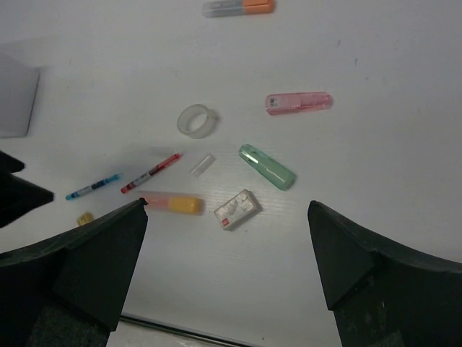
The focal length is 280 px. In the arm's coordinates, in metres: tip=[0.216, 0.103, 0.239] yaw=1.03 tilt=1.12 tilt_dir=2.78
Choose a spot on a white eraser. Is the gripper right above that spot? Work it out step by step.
White eraser: pixel (242, 206)
Going straight down, the gripper lands at: (297, 222)
Offset right in the image ≈ -0.067 m
Offset up in the image ≈ 0.022 m
Image right, in the arm's axes = (cos(yaw), sin(yaw)) = (cos(1.03), sin(1.03)) = (0.515, 0.857)
Image up, in the arm's axes = (-sin(yaw), cos(yaw)) = (-0.857, 0.515)
Move = offset right * image right + offset up * image up = -0.067 * (0.515, 0.857) + 0.022 * (-0.857, 0.515) = (-0.053, -0.046) m
Target = tip + move = (0.216, 0.103) + (-0.053, -0.046) = (0.163, 0.057) m
Length of the move = sqrt((-0.053)^2 + (-0.046)^2) = 0.070 m
Lined up (within 0.02 m)? 0.070 >= 0.02, so no
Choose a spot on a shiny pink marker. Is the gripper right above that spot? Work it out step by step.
Shiny pink marker: pixel (292, 103)
Going straight down, the gripper lands at: (297, 222)
Offset right in the image ≈ 0.002 m
Offset up in the image ≈ 0.155 m
Image right, in the arm's axes = (cos(yaw), sin(yaw)) = (cos(1.03), sin(1.03)) = (0.515, 0.857)
Image up, in the arm's axes = (-sin(yaw), cos(yaw)) = (-0.857, 0.515)
Move = offset right * image right + offset up * image up = 0.002 * (0.515, 0.857) + 0.155 * (-0.857, 0.515) = (-0.132, 0.082) m
Target = tip + move = (0.216, 0.103) + (-0.132, 0.082) = (0.084, 0.185) m
Length of the move = sqrt((-0.132)^2 + 0.082^2) = 0.155 m
Lined up (within 0.02 m)? 0.155 >= 0.02, so no
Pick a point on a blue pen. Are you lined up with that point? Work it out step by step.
Blue pen: pixel (103, 182)
Going straight down, the gripper lands at: (297, 222)
Offset right in the image ≈ -0.316 m
Offset up in the image ≈ 0.069 m
Image right, in the arm's axes = (cos(yaw), sin(yaw)) = (cos(1.03), sin(1.03)) = (0.515, 0.857)
Image up, in the arm's axes = (-sin(yaw), cos(yaw)) = (-0.857, 0.515)
Move = offset right * image right + offset up * image up = -0.316 * (0.515, 0.857) + 0.069 * (-0.857, 0.515) = (-0.222, -0.235) m
Target = tip + move = (0.216, 0.103) + (-0.222, -0.235) = (-0.006, -0.132) m
Length of the move = sqrt((-0.222)^2 + (-0.235)^2) = 0.323 m
Lined up (within 0.02 m)? 0.323 >= 0.02, so no
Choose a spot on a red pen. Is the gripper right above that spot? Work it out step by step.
Red pen: pixel (175, 157)
Going straight down, the gripper lands at: (297, 222)
Offset right in the image ≈ -0.178 m
Offset up in the image ≈ 0.100 m
Image right, in the arm's axes = (cos(yaw), sin(yaw)) = (cos(1.03), sin(1.03)) = (0.515, 0.857)
Image up, in the arm's axes = (-sin(yaw), cos(yaw)) = (-0.857, 0.515)
Move = offset right * image right + offset up * image up = -0.178 * (0.515, 0.857) + 0.100 * (-0.857, 0.515) = (-0.177, -0.101) m
Target = tip + move = (0.216, 0.103) + (-0.177, -0.101) = (0.039, 0.002) m
Length of the move = sqrt((-0.177)^2 + (-0.101)^2) = 0.204 m
Lined up (within 0.02 m)? 0.204 >= 0.02, so no
